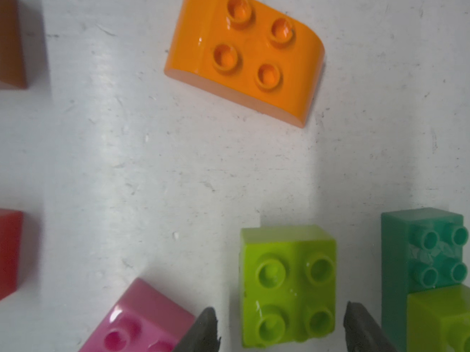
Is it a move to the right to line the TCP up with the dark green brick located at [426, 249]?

yes

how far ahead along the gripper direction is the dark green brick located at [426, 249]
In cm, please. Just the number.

2.2

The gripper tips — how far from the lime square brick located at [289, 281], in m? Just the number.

0.019

